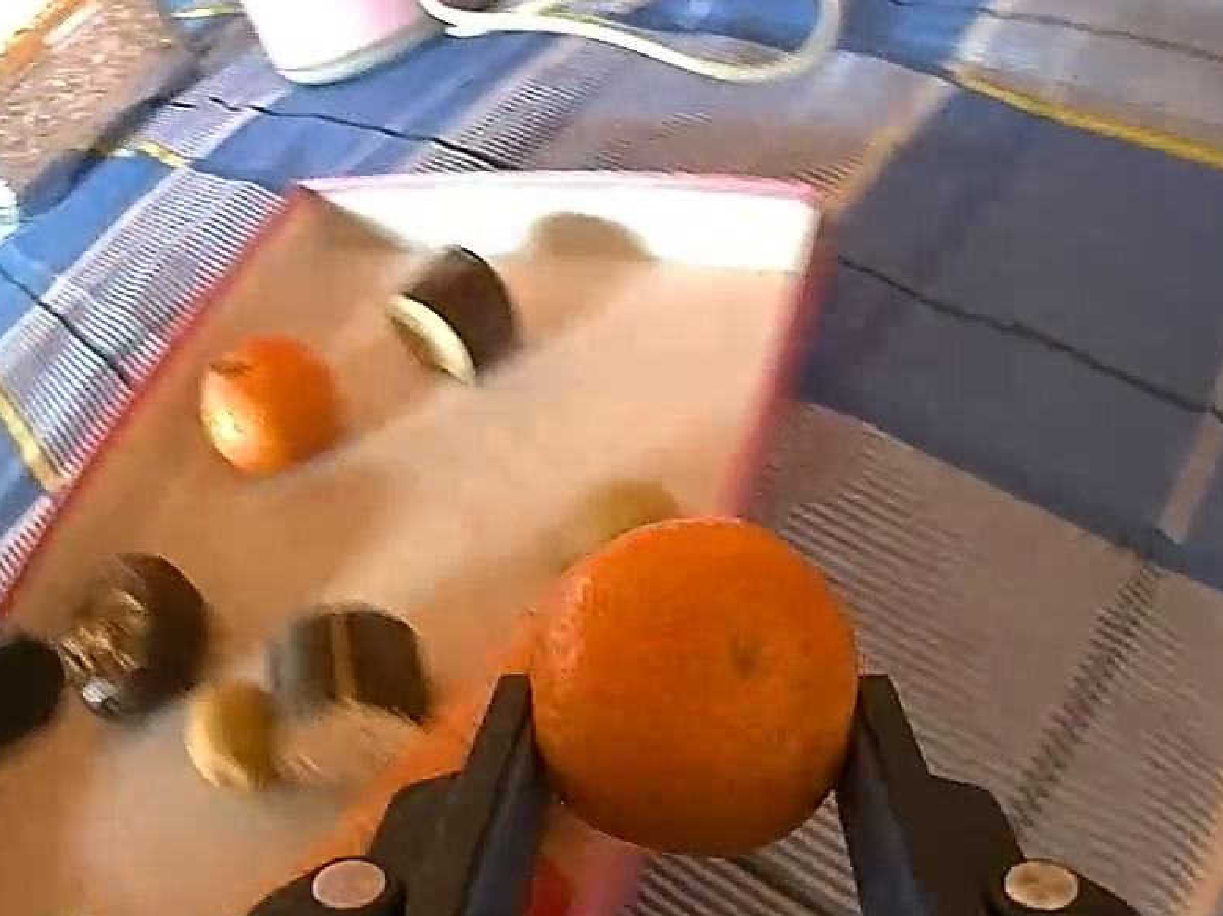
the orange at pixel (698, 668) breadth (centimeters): 3.7
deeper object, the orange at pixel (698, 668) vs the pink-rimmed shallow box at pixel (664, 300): pink-rimmed shallow box
